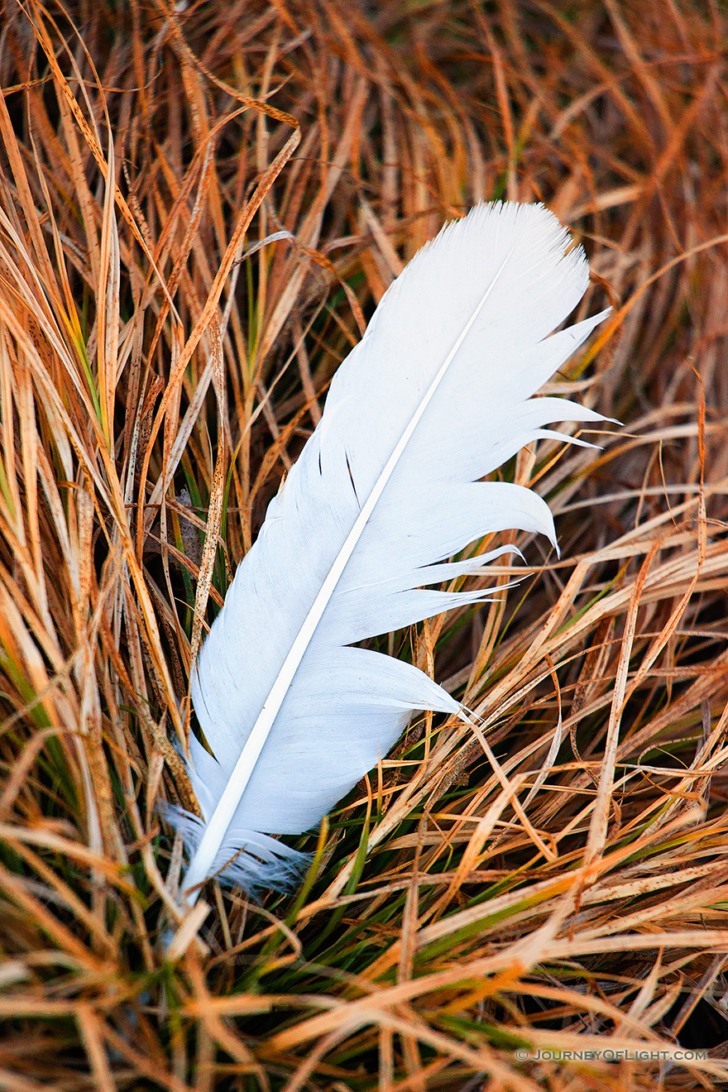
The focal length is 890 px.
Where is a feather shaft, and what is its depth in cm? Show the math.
Pixel: (378, 536)
Edges: (192, 902), (542, 208)
Span in pixels = √((542 − 192)² + (902 − 208)²) = 777 px
True span ≈ 14.0 cm
Depth = focal length × true span / span in pixels = 890 × 14.0 / 777 = 16.0 cm
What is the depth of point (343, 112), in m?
0.22
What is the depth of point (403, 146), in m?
0.22
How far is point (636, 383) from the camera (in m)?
0.22
